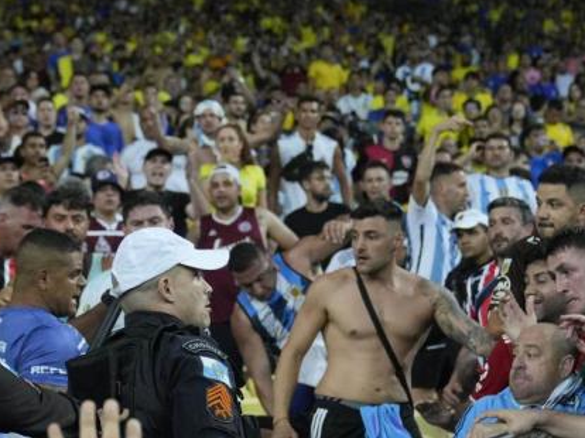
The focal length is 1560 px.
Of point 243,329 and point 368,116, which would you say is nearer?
point 243,329

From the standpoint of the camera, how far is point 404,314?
318 inches

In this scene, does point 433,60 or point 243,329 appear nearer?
point 243,329

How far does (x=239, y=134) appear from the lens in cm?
1294

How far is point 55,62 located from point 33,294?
1951 centimetres

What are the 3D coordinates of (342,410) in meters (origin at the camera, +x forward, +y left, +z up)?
(7.86, -0.25, -0.97)

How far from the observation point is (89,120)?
55.1ft

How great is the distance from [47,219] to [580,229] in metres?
3.82

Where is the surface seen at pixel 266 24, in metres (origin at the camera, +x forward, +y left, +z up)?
(31.94, 0.53, 3.96)

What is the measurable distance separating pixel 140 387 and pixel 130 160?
11.0m

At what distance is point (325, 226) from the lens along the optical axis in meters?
11.1

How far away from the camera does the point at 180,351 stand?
473 cm

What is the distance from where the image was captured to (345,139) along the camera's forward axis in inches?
692

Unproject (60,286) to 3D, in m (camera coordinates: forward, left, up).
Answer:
(6.79, 1.01, -0.29)

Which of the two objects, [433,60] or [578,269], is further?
[433,60]

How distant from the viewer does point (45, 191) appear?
11118mm

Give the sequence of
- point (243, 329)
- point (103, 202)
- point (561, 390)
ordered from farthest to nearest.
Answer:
point (103, 202) > point (243, 329) > point (561, 390)

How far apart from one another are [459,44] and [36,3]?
900 cm

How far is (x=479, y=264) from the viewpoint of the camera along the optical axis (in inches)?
393

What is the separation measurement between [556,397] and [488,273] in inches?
146

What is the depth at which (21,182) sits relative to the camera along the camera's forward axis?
435 inches

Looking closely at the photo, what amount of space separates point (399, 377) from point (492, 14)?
1008 inches

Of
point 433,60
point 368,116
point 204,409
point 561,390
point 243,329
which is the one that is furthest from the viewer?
point 433,60
